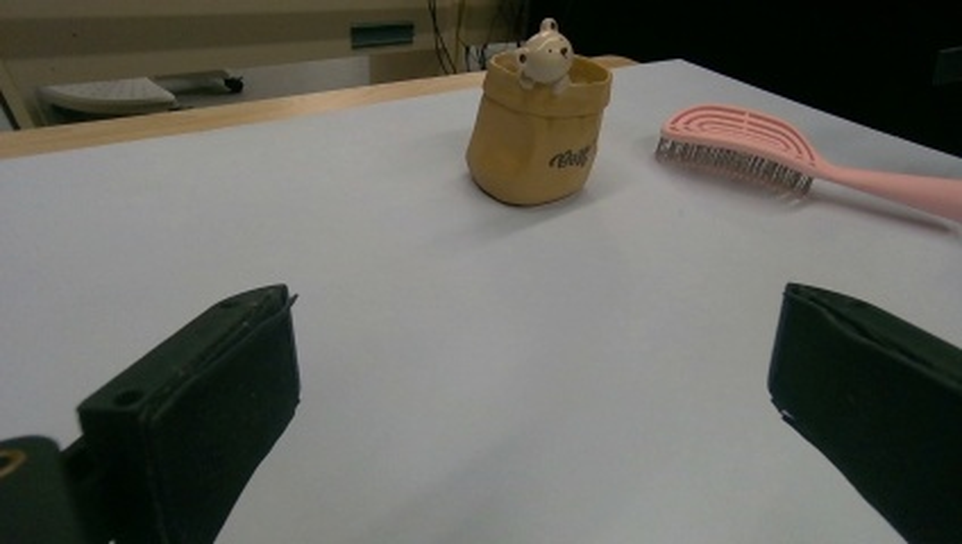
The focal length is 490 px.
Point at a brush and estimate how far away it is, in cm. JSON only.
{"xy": [727, 141], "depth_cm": 36.1}
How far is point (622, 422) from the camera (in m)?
0.194
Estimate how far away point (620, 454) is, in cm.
18.3
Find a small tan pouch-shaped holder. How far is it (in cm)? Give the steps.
Position in the image: (532, 148)
Endpoints: (478, 114), (597, 142)
Size in the image = √((597 − 478)² + (142 − 114)²) = 122 px
Actual size ≈ 7.6 cm
Distance = focal length × actual size / size in the image = 490 × 7.6 / 122 = 30.5 cm
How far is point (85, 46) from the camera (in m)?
1.085
